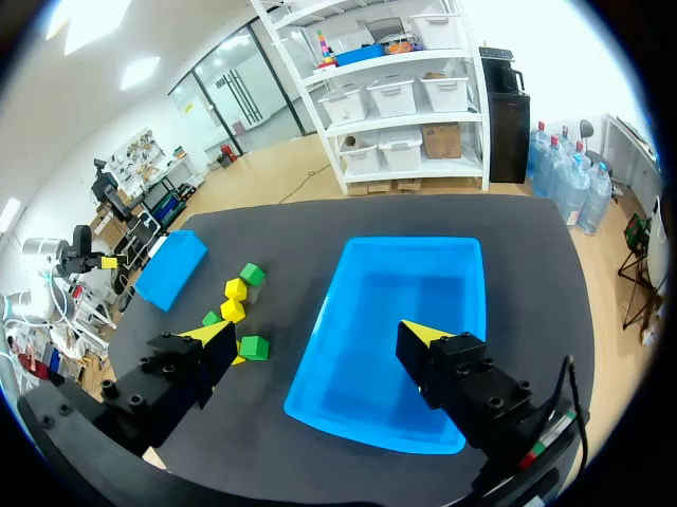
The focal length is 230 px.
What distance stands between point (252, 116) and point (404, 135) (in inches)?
122.50

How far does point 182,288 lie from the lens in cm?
50.4

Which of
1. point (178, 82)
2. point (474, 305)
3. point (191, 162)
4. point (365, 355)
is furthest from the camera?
point (191, 162)

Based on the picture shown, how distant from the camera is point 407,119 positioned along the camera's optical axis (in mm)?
1110

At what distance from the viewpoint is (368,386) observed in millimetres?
222

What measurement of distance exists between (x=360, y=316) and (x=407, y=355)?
0.193 metres

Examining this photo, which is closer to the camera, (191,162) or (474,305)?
(474,305)

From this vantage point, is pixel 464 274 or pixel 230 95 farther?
pixel 230 95

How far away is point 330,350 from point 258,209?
48.6 centimetres

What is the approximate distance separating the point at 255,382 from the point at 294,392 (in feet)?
0.436

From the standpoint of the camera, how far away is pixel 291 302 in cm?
35.9

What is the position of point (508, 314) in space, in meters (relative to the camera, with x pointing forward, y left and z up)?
(0.204, -0.231, -0.085)

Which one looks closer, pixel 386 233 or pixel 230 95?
pixel 386 233

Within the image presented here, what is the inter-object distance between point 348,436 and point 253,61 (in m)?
4.011

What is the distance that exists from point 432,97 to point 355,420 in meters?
1.421

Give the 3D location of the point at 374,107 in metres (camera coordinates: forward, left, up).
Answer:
(1.338, -0.348, 0.996)

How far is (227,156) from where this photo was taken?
3844mm

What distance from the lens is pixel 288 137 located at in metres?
3.479

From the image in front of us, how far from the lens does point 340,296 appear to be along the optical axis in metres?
0.259

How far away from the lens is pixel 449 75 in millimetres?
855

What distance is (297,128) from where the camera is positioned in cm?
328.6

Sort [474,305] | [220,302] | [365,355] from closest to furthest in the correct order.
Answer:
[474,305]
[365,355]
[220,302]

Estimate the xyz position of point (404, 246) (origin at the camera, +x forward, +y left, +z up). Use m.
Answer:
(0.262, -0.096, 0.001)
